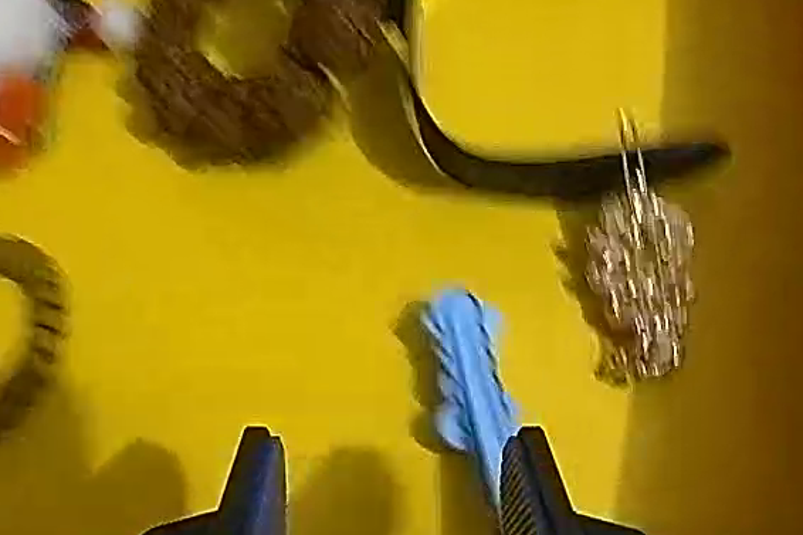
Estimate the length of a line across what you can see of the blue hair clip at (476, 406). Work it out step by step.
Real span ≈ 4.1 cm
Endpoints: (463, 290), (487, 504)
Apparent span = √((487 − 463)² + (504 − 290)²) = 215 px
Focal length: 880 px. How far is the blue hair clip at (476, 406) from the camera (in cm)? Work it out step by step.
Distance = focal length × real span ÷ apparent span = 880 × 4.1 ÷ 215 = 16.8 cm
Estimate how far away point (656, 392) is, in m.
0.162
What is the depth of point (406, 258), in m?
0.189
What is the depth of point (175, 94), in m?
0.207
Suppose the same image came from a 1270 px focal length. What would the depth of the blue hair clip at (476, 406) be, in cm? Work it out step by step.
Distance = focal length × real span ÷ apparent span = 1270 × 4.1 ÷ 215 = 24.2 cm
